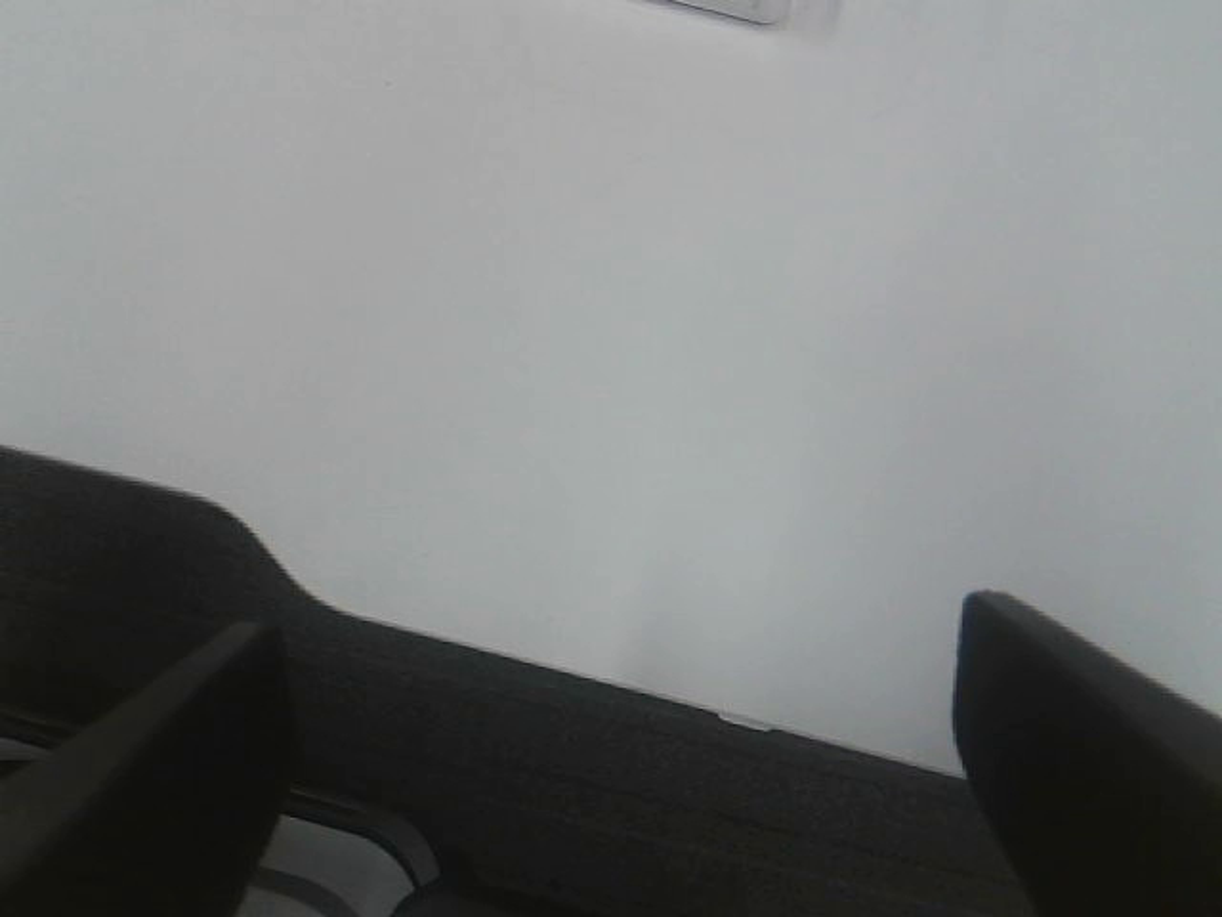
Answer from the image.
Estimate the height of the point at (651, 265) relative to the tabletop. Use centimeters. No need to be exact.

~0 centimetres

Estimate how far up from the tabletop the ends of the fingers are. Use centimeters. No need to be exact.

~20 centimetres

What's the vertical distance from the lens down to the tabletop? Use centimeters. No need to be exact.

~32 centimetres

